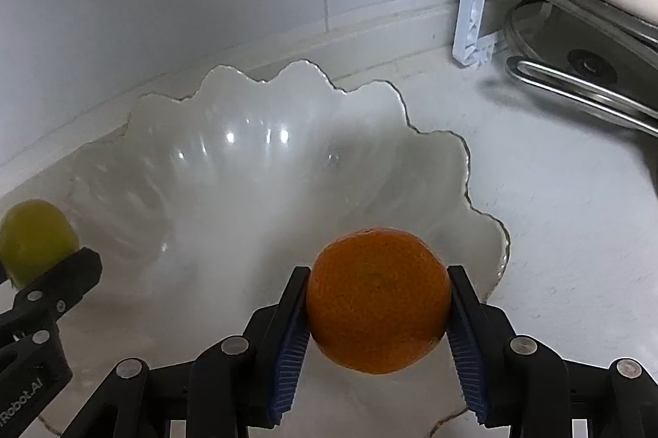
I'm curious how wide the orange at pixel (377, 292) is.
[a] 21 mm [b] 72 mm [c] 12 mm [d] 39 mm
[d]
